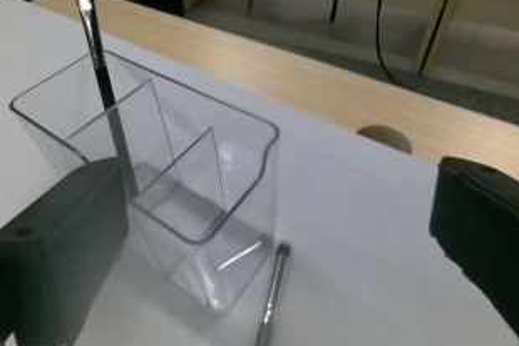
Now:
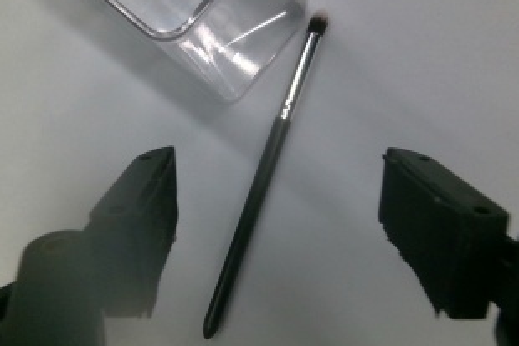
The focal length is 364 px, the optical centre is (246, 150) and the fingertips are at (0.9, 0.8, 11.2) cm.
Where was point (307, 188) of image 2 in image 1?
out of view
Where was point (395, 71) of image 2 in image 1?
[346, 279]
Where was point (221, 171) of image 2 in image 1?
out of view
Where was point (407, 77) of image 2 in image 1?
[355, 283]
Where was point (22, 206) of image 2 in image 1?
out of view
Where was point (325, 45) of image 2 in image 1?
[291, 264]
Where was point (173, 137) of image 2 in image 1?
out of view
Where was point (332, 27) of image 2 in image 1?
[294, 251]
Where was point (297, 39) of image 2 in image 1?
[269, 261]
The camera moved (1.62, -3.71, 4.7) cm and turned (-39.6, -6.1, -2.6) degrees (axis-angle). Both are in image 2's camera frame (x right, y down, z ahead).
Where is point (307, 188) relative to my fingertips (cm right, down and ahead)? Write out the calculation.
In image 1: out of view, so can't triangulate
Depth by eye ≈ 16.2 cm
Right of the camera = (x - centre x) · depth / focal length = (307 - 246) · 16.2 / 364 = 2.7 cm
Down from the camera = (y - centre y) · depth / focal length = (188 - 150) · 16.2 / 364 = 1.7 cm
From the fingertips = (right, down, depth) - fingertips = (2.7, 1.7, 16.2) - (0.9, 0.8, 11.2) = (1.8, 0.9, 5.0) cm
Between the fingers? no
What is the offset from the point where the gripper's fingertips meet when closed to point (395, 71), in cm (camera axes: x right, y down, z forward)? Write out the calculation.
In image 1: (346, 279)
Lens distortion: small
With the camera's turn undone = (346, 279) rotated by (39.6, 6.1, 2.6) degrees = (390, 22)
Parallax in y = 22 - 71 = -49 px
Pixels from centre = 22 - 150 = -128 px
Depth = (focal length · move down - pixels from centre · move ahead) / parallax = (364 · (-3.71) - (-128) · 4.7) / (-49) = (-1350.44 - (-601.6)) / (-49) = -748.84 / (-49) = 15.3 cm
Right of the camera = (x - centre x) · depth / focal length = (395 - 246) · 15.3 / 364 = 6.3 cm
Down from the camera = (y - centre y) · depth / focal length = (71 - 150) · 15.3 / 364 = -3.3 cm
From the fingertips = (right, down, depth) - fingertips = (6.3, -3.3, 15.3) - (0.9, 0.8, 11.2) = (5.4, -4.1, 4.1) cm
Between the fingers? no
